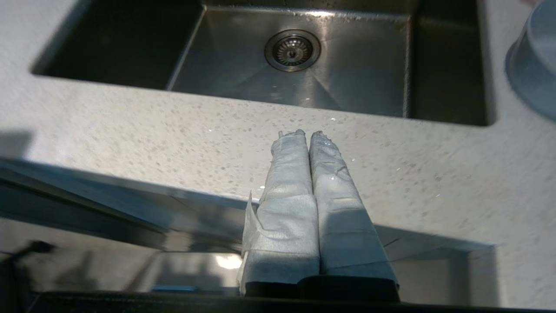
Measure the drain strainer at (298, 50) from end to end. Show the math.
Physical size ~ 12.2 cm
Endpoints: (264, 50), (319, 50)
Size in pixels = 319 - 264 = 55 px
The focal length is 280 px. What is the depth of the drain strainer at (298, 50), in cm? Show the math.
Depth = focal length * physical size / size in pixels = 280 * 12.2 / 55 = 62.1 cm
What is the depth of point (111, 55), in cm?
45.5
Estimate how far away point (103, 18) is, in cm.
43.2
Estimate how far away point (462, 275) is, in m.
0.240
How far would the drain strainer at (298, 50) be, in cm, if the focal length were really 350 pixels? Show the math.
Depth = focal length * physical size / size in pixels = 350 * 12.2 / 55 = 77.6 cm
